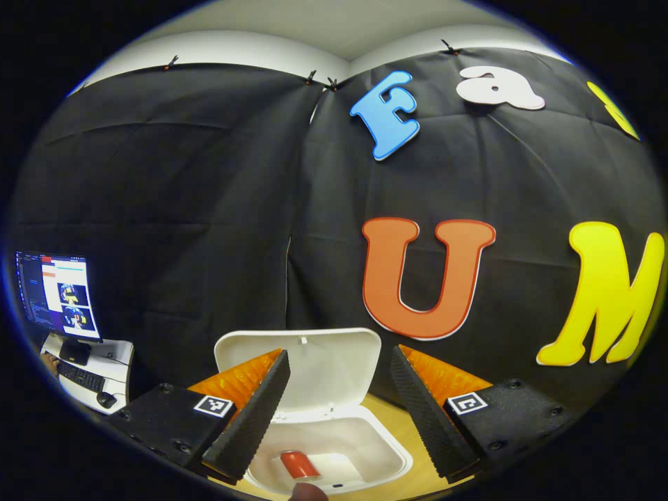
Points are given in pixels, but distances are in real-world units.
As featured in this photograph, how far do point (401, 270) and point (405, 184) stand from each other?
224 millimetres

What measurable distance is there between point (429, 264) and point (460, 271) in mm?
68

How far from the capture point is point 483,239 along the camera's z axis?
34.4cm

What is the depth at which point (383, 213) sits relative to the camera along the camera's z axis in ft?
1.697

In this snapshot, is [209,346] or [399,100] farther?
[209,346]

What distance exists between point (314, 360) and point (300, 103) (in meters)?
0.897

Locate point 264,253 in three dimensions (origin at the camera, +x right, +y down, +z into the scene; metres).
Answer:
(-0.218, 0.010, 0.671)

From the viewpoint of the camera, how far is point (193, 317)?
586mm

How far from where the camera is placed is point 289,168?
2.239ft

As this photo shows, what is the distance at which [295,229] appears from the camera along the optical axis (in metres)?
0.693

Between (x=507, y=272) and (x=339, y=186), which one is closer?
(x=507, y=272)

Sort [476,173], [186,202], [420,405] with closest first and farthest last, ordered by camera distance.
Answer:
[420,405]
[476,173]
[186,202]

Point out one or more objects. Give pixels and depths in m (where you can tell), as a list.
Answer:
- red pop can (300, 465)
- keyboard (81, 377)
- screen (58, 296)
- lid (326, 369): 0.222 m
- white bin (382, 456)

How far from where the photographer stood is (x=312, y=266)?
0.643m

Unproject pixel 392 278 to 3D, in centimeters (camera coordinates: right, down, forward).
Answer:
(12.9, 7.1, 48.1)

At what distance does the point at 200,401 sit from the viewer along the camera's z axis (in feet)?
0.189

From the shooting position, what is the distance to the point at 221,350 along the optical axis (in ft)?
0.564

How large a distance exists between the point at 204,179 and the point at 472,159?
716 mm
